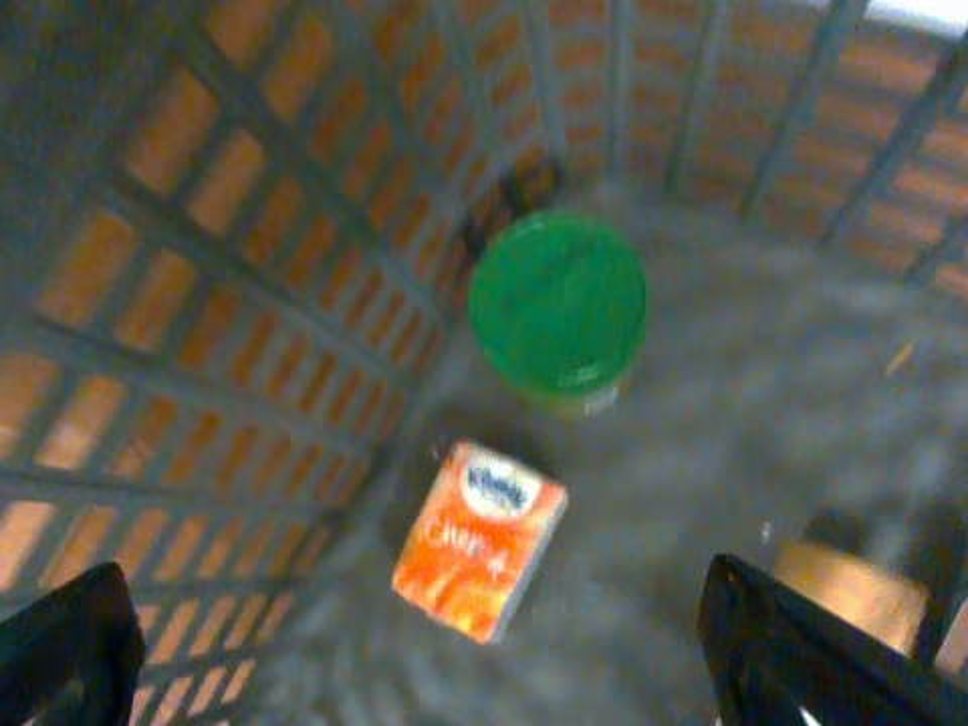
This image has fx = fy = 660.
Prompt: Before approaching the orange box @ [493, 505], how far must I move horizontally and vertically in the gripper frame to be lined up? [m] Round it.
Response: right by 0.03m / down by 0.11m

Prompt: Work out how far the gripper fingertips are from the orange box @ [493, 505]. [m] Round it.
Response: 0.20m

